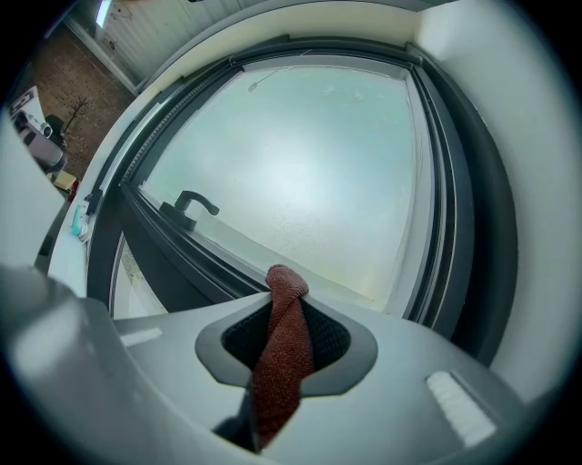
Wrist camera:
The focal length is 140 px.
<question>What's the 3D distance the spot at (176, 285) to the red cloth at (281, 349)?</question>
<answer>About 15.7 centimeters apart.</answer>
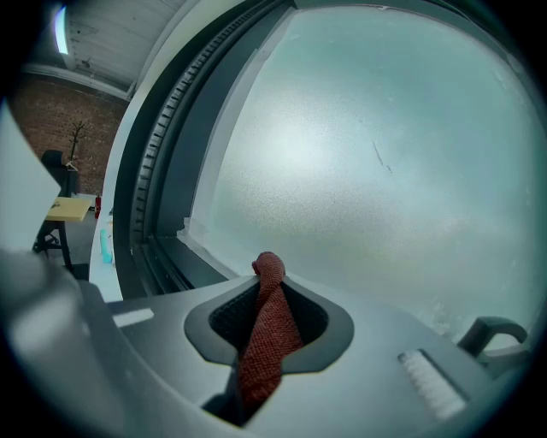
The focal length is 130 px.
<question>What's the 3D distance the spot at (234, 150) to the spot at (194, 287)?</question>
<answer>About 16.3 centimeters apart.</answer>
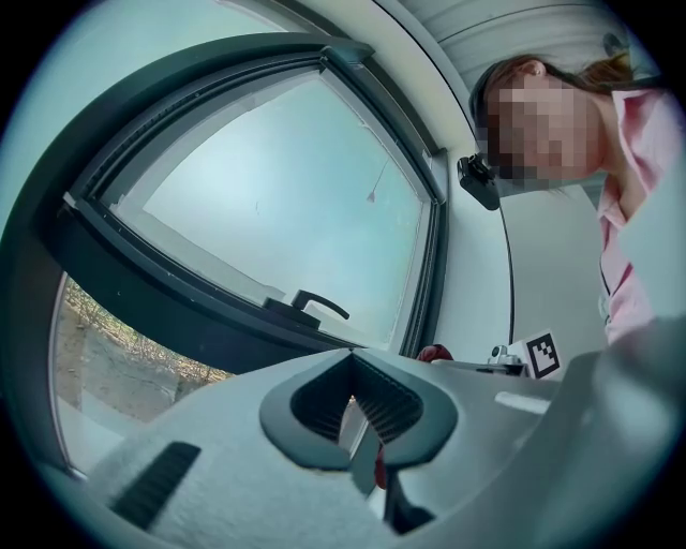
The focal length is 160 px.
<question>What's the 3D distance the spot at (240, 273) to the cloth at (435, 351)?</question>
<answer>About 33.8 centimeters apart.</answer>
